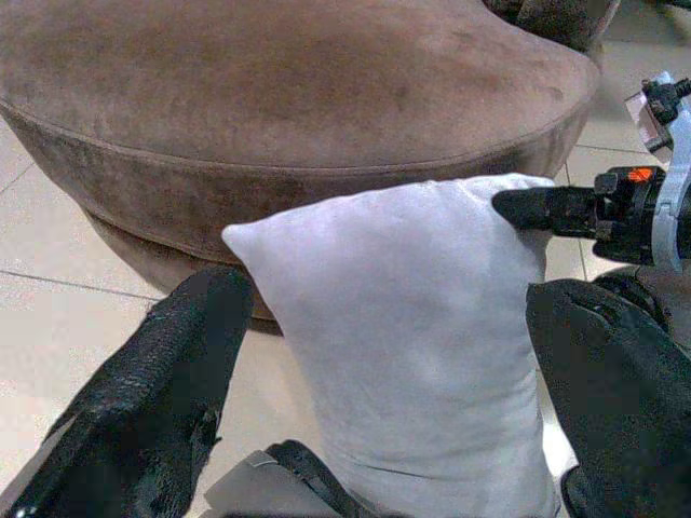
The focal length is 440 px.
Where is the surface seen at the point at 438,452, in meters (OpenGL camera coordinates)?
(0.077, -0.170, -0.382)

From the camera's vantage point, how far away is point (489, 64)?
0.413 m

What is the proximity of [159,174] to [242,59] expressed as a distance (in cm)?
12.7

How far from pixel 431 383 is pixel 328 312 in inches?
4.00

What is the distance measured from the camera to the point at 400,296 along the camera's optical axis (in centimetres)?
33.5

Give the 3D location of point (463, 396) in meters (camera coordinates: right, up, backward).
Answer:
(0.093, -0.115, -0.363)

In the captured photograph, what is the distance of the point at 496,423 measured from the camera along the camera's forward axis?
1.244 ft

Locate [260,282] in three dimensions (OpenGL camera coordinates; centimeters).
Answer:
(-7.7, -2.1, -37.5)

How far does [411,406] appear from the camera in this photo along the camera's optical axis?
36.5 cm

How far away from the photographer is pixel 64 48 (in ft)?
1.353

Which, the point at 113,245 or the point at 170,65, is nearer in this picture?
the point at 170,65

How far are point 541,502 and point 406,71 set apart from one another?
1.460ft

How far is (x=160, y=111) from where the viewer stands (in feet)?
1.220

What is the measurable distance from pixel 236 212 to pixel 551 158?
32.7 cm

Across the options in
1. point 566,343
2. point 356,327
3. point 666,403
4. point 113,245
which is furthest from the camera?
point 113,245

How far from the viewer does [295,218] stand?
0.344 m

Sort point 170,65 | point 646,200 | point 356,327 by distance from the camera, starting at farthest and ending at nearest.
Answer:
1. point 170,65
2. point 356,327
3. point 646,200

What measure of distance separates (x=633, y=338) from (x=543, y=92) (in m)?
0.409

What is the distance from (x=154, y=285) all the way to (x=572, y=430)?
698 mm

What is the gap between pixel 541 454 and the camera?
0.429 m

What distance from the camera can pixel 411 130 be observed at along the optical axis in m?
0.369

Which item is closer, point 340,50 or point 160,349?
point 160,349

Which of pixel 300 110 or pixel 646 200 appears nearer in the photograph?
pixel 646 200
